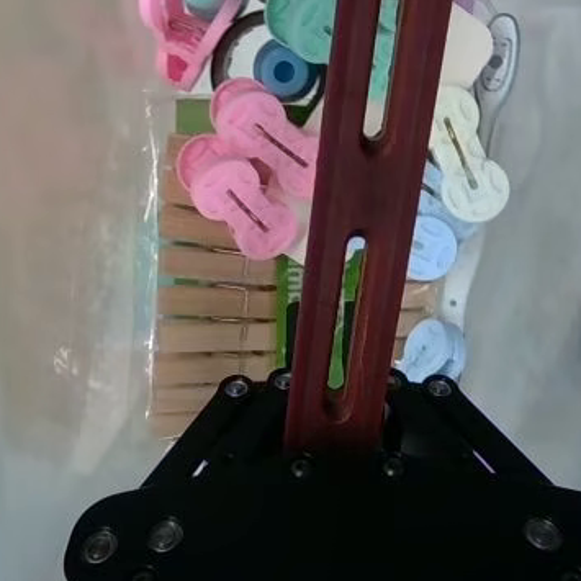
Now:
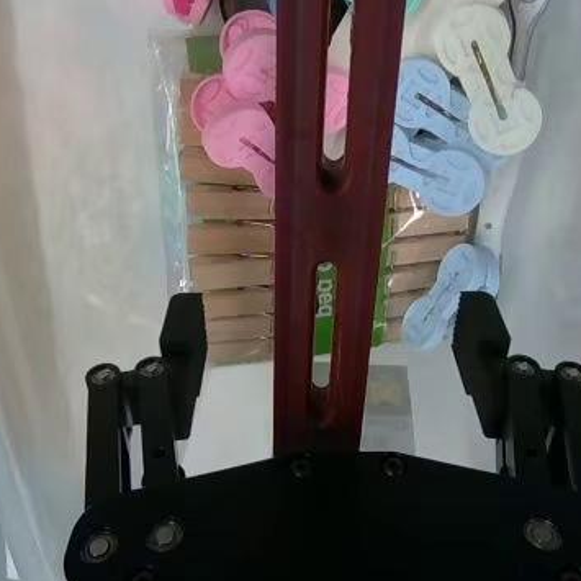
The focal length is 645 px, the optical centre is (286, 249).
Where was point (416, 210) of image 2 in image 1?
hidden
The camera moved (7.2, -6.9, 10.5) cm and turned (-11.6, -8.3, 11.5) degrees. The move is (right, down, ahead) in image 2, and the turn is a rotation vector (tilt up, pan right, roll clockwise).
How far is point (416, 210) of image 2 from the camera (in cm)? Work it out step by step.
In image 1: hidden, so can't triangulate
Depth by eye ≈ 27.7 cm
